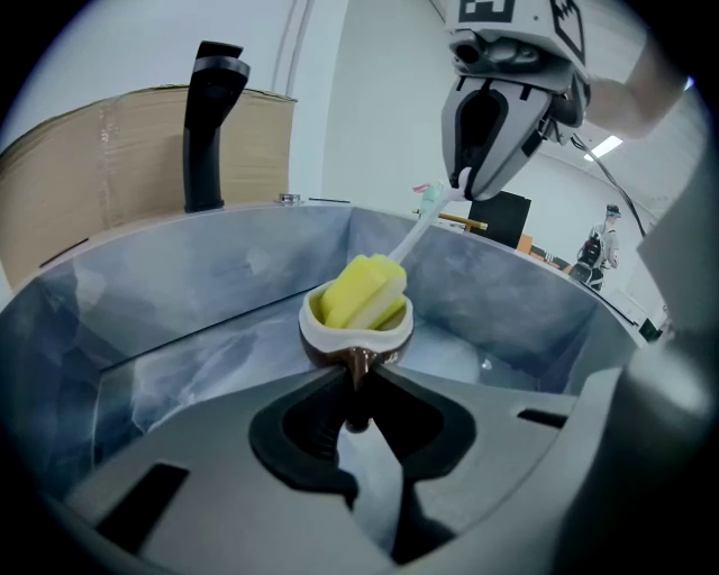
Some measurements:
Q1. What is the depth value of point (x=331, y=382)?
(a) 4 centimeters
(b) 8 centimeters
A1. b

Q2. What's the camera depth reading for point (x=282, y=261)?
(a) 21 centimeters
(b) 14 centimeters
A2. a

Q3. Compare the depth of the brush near (x=363, y=290) and point (x=478, y=263); which is closer to the camera?
(a) the brush near (x=363, y=290)
(b) point (x=478, y=263)
A3. a

